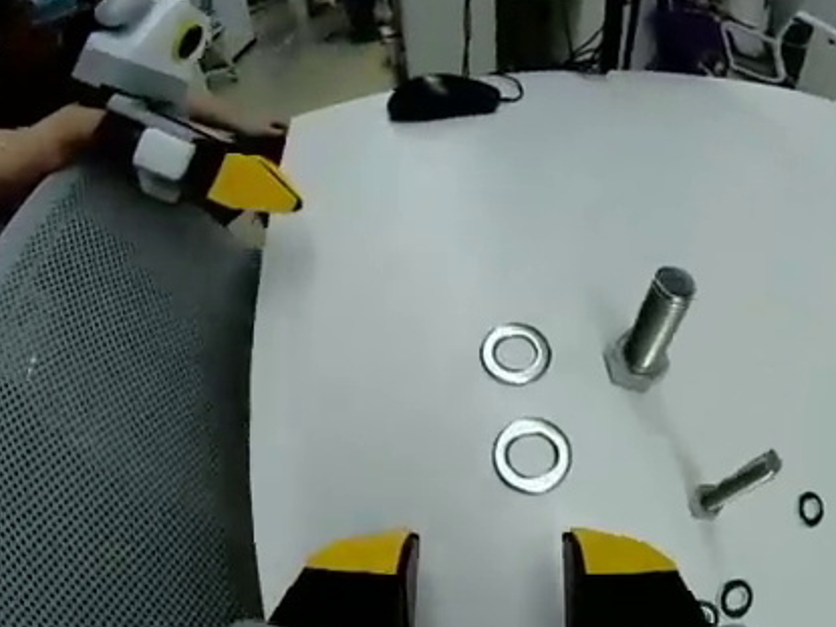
Prompt: Is the washer near (524, 428)'s width under 1 centimeter? Return a boolean.
Response: false

Prompt: What is the distance between the camera and the washer near (524, 428)? Report lengths in cm. Round it.
Response: 19

